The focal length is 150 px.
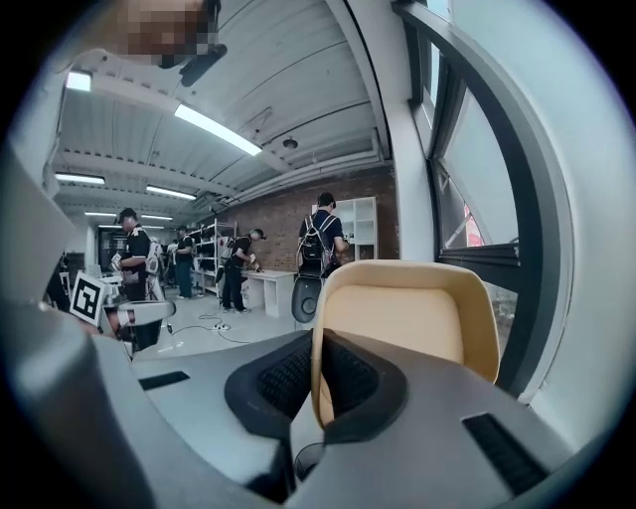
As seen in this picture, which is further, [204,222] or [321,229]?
[204,222]

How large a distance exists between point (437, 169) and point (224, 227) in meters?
4.576

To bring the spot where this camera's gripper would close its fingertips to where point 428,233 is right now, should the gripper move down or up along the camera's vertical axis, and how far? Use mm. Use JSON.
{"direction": "up", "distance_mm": 221}

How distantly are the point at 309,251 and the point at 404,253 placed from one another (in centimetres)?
89.2

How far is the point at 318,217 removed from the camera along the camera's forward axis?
160.1cm

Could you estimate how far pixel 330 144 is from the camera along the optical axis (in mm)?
2167

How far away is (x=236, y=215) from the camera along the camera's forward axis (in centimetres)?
391.8

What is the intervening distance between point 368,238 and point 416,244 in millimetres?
1081

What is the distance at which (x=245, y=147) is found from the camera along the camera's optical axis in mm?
1645

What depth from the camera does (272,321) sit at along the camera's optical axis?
2282 mm

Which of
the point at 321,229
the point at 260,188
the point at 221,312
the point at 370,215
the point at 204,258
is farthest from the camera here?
the point at 204,258

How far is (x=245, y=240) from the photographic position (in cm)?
256.9

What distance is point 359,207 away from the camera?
213.7cm

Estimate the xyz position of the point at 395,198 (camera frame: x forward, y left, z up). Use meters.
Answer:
(2.082, -1.172, 0.890)

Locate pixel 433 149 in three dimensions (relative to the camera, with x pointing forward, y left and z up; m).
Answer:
(0.785, -0.832, 0.772)

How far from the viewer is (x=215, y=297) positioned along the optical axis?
330.4 cm

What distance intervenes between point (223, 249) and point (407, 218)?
3.815 meters

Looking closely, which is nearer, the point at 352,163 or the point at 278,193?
the point at 352,163

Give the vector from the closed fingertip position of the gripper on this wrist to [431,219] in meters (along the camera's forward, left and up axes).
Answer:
(0.845, -0.855, 0.328)

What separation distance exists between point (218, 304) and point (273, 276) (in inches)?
65.31

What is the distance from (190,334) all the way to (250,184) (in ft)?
11.614

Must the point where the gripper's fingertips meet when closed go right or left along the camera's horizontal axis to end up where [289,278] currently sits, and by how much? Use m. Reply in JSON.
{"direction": "left", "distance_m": 0.546}

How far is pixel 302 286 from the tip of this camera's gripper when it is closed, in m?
1.431

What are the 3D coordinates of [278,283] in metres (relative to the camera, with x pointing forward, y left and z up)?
(2.470, 0.701, -0.487)

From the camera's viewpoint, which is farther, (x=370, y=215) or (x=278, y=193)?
(x=278, y=193)

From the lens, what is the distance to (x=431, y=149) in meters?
0.792

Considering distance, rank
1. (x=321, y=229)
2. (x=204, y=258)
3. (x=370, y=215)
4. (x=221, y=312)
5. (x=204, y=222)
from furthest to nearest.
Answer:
1. (x=204, y=222)
2. (x=204, y=258)
3. (x=221, y=312)
4. (x=370, y=215)
5. (x=321, y=229)
